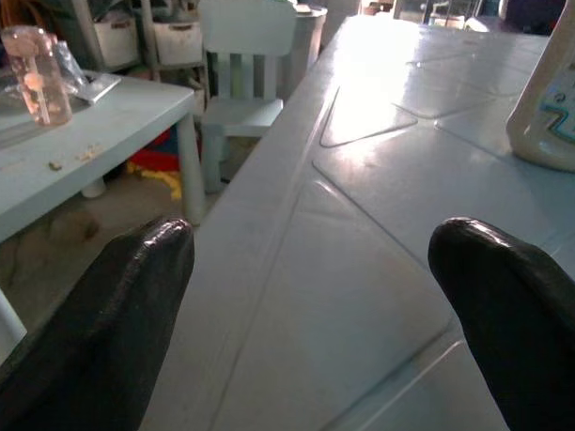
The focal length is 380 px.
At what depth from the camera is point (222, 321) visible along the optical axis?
117 mm

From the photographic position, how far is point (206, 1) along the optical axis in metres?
1.320

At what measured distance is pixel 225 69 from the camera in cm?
144.8

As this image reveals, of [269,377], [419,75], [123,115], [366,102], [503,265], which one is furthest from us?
[123,115]

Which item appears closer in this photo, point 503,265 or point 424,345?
point 503,265

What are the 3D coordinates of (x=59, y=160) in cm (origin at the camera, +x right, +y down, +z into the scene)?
(-43.6, -10.6, 73.5)

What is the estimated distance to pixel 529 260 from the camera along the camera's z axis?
71 mm

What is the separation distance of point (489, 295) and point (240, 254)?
0.283 ft

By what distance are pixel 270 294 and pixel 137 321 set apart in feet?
0.205

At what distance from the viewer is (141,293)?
0.229ft

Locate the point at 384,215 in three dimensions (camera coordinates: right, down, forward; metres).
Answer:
(0.042, 0.000, 0.167)

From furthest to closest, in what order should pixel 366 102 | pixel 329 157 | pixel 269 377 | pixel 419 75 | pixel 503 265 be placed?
pixel 419 75 > pixel 366 102 > pixel 329 157 > pixel 269 377 > pixel 503 265

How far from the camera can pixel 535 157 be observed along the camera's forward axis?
21.4 cm

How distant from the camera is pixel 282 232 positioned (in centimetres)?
15.3

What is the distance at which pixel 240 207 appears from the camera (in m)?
0.164

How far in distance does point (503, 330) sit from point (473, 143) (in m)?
0.196

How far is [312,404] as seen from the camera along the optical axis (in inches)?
3.87

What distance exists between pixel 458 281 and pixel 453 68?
385mm

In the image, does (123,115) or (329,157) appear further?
(123,115)

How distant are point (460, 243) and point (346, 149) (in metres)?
0.138

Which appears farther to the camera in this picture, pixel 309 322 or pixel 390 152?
pixel 390 152

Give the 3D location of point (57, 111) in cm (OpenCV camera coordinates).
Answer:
(-50.4, -22.9, 84.0)
